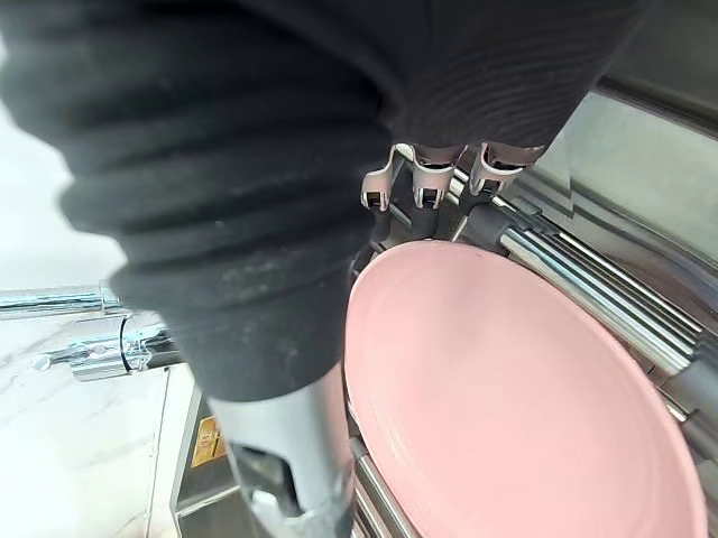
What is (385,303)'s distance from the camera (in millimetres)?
210

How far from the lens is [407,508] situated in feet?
0.718

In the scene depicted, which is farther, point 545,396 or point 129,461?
point 129,461

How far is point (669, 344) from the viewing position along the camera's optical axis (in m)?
0.128

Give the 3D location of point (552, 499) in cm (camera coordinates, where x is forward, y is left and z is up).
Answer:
(16.7, -10.1, -10.9)

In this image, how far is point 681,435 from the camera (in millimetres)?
105

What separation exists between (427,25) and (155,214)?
4.6 centimetres

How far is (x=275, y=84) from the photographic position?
0.041 meters

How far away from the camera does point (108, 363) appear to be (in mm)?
231

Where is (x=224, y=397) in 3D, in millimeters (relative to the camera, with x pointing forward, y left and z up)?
(56, 21, -19)

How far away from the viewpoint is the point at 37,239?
0.900 feet

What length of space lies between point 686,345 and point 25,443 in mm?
641

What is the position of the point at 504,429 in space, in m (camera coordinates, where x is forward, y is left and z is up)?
(0.190, -0.087, -0.083)

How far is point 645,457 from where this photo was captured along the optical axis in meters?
0.120

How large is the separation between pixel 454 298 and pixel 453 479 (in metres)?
0.125

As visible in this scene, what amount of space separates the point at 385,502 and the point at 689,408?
201 millimetres

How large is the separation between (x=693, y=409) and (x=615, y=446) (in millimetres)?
33

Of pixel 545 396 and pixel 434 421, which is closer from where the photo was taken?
pixel 545 396

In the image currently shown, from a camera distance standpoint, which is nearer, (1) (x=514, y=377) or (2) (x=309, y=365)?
(2) (x=309, y=365)

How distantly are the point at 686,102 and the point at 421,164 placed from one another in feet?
0.302

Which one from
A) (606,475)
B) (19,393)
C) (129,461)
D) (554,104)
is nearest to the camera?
(554,104)

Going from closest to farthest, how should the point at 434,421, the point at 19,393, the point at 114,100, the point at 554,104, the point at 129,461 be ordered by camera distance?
the point at 114,100 < the point at 554,104 < the point at 434,421 < the point at 19,393 < the point at 129,461

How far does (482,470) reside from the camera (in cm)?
20.4
